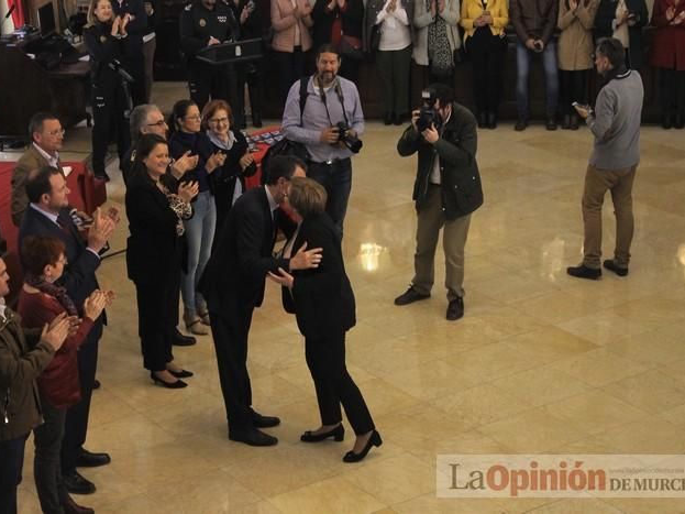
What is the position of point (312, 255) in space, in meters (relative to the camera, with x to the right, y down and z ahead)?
(-0.13, 0.00, 5.98)

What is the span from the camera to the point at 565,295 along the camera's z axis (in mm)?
8512

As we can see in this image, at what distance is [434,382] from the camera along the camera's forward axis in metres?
7.31

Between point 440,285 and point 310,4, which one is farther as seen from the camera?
point 310,4

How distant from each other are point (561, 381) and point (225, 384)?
193cm

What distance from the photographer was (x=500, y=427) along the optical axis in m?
6.80

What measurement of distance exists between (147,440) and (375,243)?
3.16m

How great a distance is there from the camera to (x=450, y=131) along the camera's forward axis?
25.8 feet

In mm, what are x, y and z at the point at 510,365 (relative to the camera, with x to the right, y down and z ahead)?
(954, 618, 7503)

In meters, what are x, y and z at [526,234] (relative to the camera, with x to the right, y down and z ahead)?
(1.33, -0.16, 9.61)

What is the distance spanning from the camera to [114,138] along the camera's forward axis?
11.8 m

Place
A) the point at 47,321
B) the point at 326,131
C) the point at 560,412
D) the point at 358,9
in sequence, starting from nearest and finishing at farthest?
the point at 47,321 < the point at 560,412 < the point at 326,131 < the point at 358,9

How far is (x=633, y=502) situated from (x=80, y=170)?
4.96 meters

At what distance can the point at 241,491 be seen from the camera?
6225 millimetres

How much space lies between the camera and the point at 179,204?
7.08m

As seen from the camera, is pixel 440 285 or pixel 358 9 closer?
pixel 440 285

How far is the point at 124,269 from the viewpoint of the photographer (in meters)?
9.03

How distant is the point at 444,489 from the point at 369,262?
3.09 meters

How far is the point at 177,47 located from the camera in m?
14.4

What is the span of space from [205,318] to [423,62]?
520cm

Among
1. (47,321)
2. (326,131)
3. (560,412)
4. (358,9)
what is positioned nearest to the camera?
(47,321)

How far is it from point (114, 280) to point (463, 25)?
5.02 meters

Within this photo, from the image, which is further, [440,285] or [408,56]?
[408,56]
